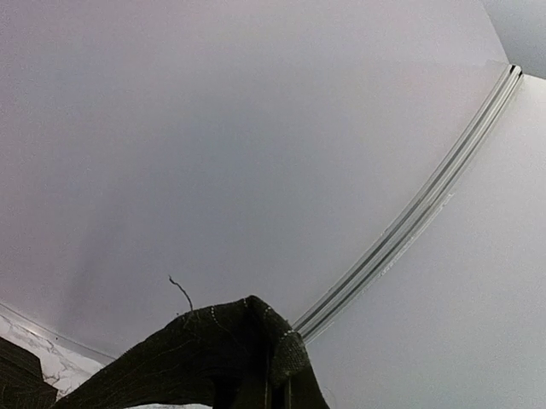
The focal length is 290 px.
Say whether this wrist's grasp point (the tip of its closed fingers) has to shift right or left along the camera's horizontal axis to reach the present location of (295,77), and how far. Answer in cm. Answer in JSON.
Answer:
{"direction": "right", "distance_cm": 3.6}

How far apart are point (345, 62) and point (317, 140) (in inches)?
4.47

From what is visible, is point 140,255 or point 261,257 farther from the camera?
point 261,257

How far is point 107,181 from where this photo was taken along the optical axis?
0.34 m

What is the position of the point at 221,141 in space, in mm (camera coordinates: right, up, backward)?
(-55, 75, -356)

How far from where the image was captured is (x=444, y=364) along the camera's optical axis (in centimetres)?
30.8

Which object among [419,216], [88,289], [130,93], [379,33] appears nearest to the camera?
[130,93]

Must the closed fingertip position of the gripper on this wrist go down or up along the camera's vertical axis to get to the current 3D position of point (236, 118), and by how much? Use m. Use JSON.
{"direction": "up", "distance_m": 0.155}

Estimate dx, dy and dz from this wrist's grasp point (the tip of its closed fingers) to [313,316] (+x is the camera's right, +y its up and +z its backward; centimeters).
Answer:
(8.8, -16.3, -42.5)

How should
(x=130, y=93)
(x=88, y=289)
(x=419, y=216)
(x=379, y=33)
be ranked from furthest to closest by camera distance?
1. (x=419, y=216)
2. (x=88, y=289)
3. (x=379, y=33)
4. (x=130, y=93)

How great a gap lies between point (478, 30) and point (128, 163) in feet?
2.00

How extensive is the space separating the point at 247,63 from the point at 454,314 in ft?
1.43

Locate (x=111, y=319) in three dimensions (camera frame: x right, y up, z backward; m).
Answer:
(-0.265, -0.202, -0.429)

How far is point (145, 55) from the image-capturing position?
0.29m

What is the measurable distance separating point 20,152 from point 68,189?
87mm

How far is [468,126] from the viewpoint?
1.456 feet

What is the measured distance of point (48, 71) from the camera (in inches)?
10.20

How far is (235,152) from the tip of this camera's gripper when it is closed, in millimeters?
299

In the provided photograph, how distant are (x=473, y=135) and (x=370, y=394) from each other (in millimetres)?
478

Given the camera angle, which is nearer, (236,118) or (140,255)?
(236,118)

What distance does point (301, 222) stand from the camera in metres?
0.44

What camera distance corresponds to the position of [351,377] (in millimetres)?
412

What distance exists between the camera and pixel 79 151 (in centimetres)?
31.2

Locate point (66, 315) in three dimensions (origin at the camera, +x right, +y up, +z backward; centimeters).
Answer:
(-34.5, -19.7, -40.3)

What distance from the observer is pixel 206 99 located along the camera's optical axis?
329 millimetres

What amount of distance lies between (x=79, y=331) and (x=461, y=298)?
0.63 metres

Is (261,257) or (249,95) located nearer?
(249,95)
